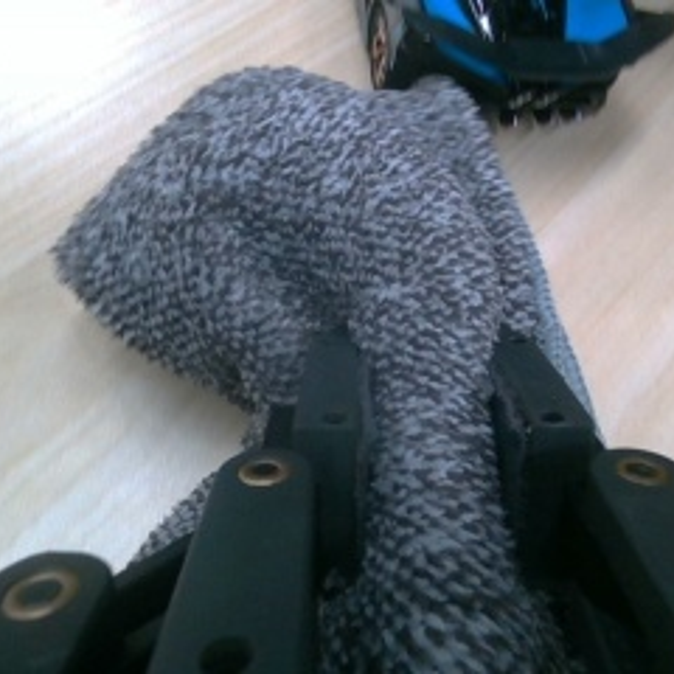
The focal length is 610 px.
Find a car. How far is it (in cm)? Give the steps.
Location: (540, 54)
Opposite edges: (372, 61), (633, 61)
Span in pixels = 633 - 372 = 261 px
Real span ~ 6.3 cm
Distance from the camera = focal length * real span / span in pixels = 610 * 6.3 / 261 = 14.7 cm
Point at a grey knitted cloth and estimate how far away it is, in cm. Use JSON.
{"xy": [307, 212], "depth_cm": 8.8}
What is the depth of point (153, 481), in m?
0.12
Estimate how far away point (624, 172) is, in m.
0.17
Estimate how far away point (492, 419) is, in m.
0.08
